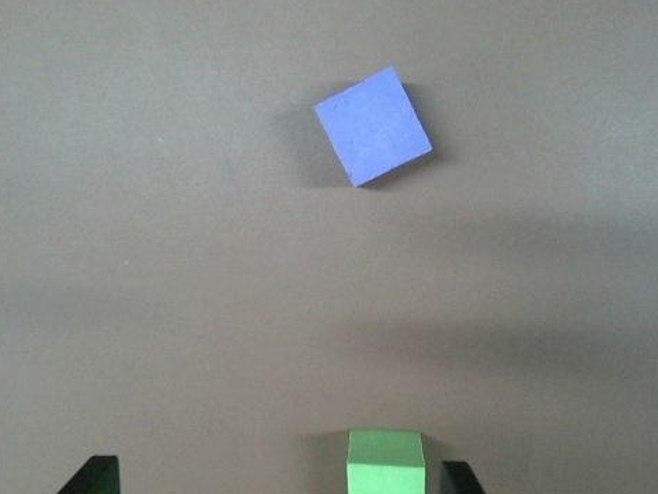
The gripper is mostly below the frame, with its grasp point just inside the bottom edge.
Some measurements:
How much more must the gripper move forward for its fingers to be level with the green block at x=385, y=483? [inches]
9.8
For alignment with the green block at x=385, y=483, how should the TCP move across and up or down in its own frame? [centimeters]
right by 6.5, down by 11.5
